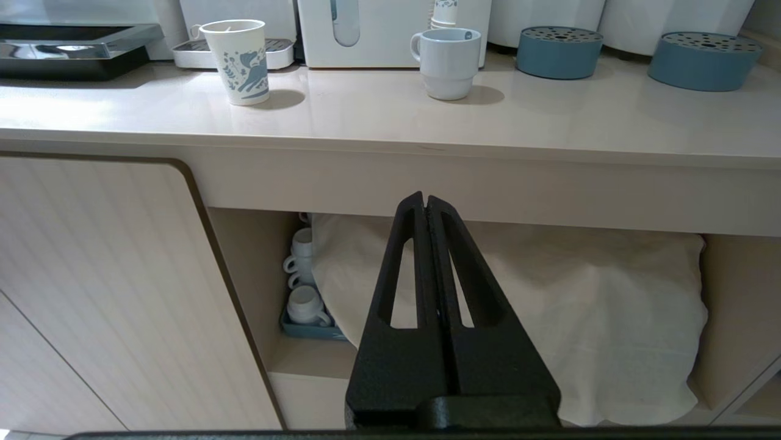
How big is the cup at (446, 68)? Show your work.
Actual size ~ 9.5 cm
Endpoints: (446, 29), (446, 99)
Size in pixels = 99 - 29 = 70 px
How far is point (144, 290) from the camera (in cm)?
62.2
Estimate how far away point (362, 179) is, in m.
0.47
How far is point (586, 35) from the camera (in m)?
0.61
